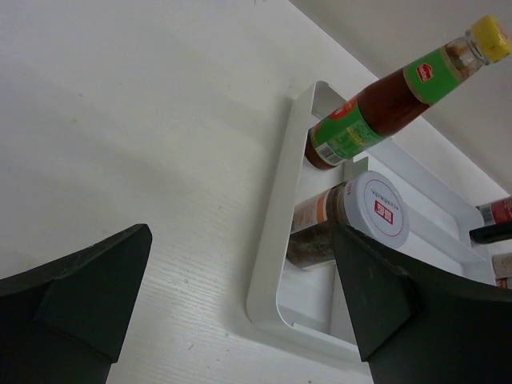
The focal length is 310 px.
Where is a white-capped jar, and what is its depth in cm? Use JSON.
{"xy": [366, 203], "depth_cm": 22.2}
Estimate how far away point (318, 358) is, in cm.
27.0
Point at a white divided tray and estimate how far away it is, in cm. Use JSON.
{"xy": [299, 304], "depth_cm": 27.8}
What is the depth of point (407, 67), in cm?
26.0
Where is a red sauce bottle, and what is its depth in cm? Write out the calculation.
Position in the image: (392, 102)
Opposite edges: (391, 74), (419, 115)
Apparent size = √((419 - 391)² + (115 - 74)²) = 50 px
Actual size ≈ 4.3 cm
Depth = focal length · actual size / apparent size = 310 · 4.3 / 50 = 26.7 cm
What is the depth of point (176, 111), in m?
0.28
